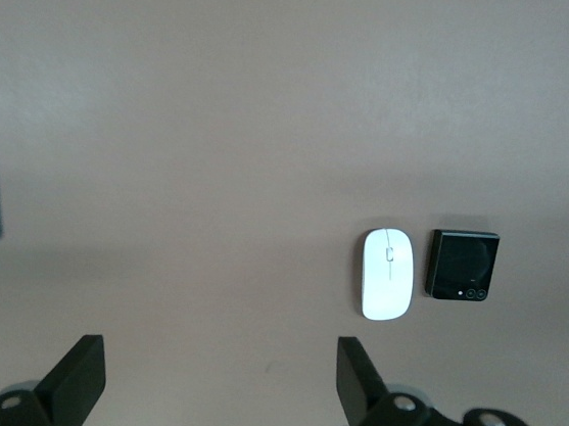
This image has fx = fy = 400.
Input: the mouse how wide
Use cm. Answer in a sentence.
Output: Width-wise, the mouse comes in at 5.8 centimetres.
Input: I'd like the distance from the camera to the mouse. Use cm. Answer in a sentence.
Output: The distance between the lens and the mouse is 44.7 centimetres.
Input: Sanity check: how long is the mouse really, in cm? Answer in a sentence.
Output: End to end, the mouse spans about 10.7 centimetres.
